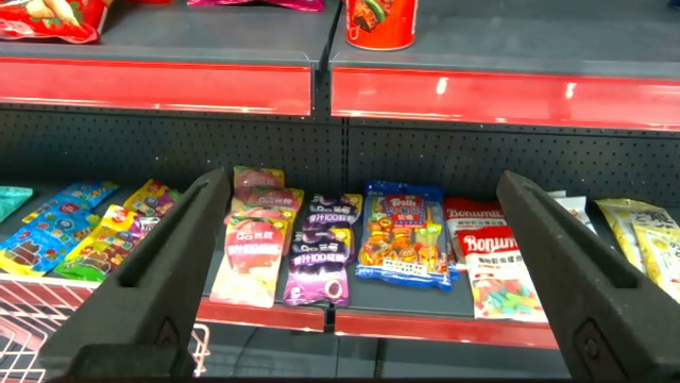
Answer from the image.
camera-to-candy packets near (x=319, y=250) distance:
638 mm
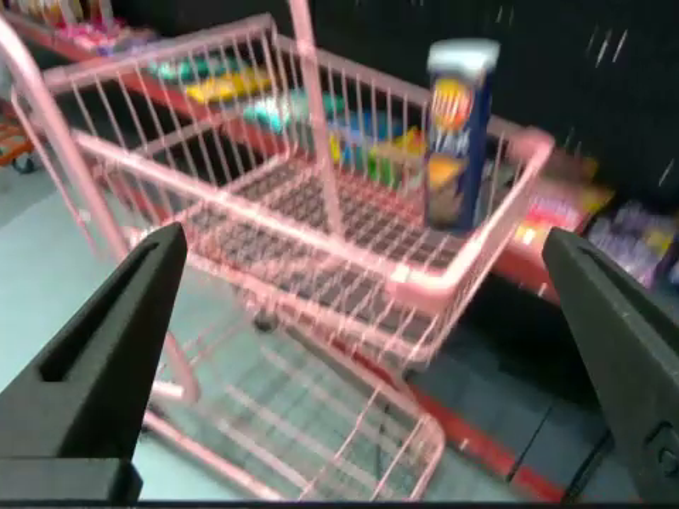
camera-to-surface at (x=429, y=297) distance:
324 mm
